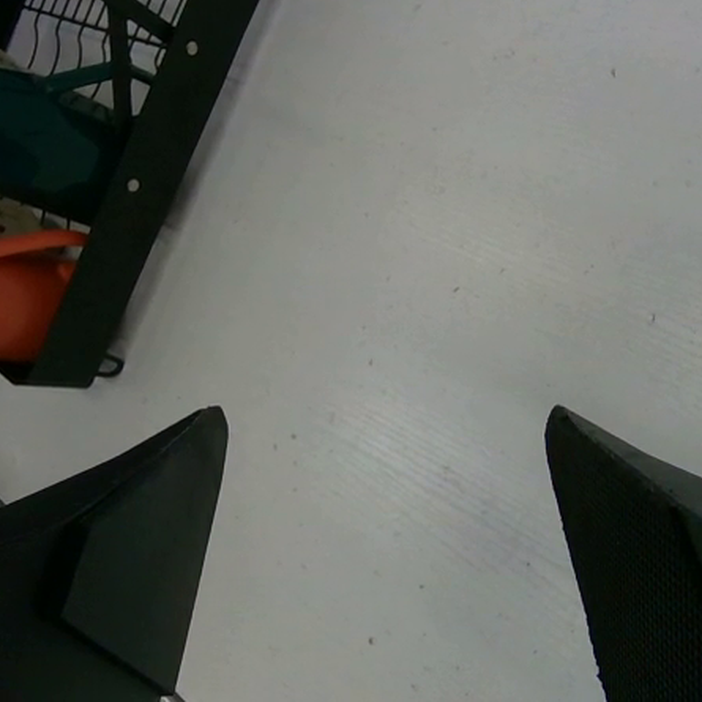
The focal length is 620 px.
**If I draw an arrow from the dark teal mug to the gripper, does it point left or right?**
right

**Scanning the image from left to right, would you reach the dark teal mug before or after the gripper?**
before

